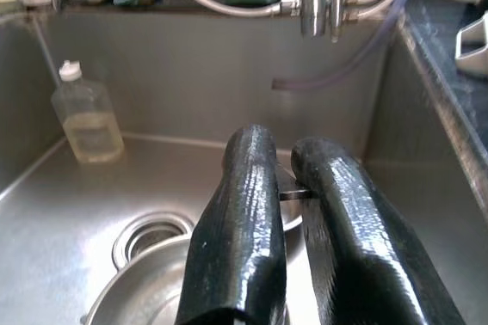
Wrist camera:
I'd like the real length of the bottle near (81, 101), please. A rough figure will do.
7 inches
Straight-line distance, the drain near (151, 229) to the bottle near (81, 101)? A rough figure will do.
9 inches
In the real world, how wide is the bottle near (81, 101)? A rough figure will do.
3 inches
